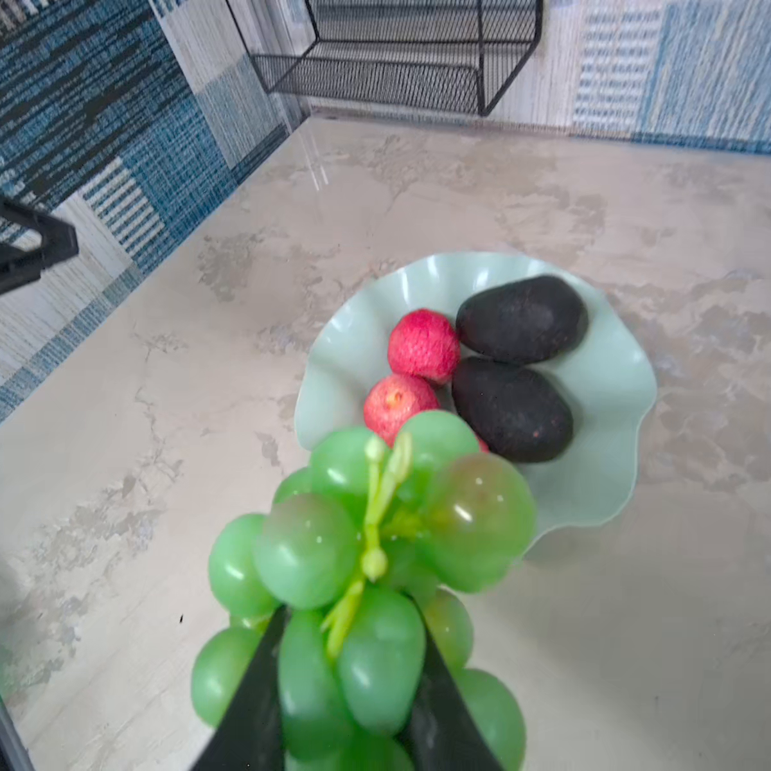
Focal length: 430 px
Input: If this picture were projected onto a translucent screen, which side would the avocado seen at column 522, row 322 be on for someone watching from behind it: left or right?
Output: Left.
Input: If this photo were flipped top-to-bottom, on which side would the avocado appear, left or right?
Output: Right.
